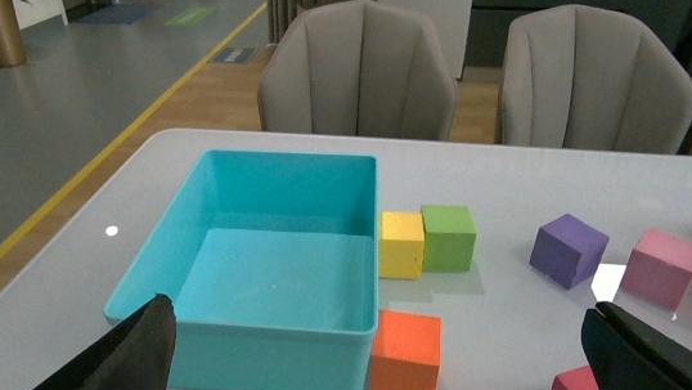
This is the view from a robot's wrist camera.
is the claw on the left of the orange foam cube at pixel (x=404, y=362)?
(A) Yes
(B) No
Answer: (A) Yes
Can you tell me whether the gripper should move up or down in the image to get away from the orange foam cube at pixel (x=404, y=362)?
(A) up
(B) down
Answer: (A) up
